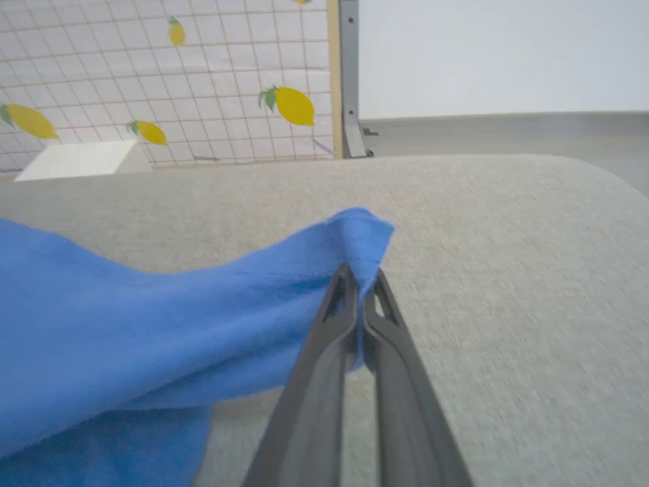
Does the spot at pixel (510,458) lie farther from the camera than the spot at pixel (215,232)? no
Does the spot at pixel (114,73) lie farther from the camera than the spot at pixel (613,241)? yes
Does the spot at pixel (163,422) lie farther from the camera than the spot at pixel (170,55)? no
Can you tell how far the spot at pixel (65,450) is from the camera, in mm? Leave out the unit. 146
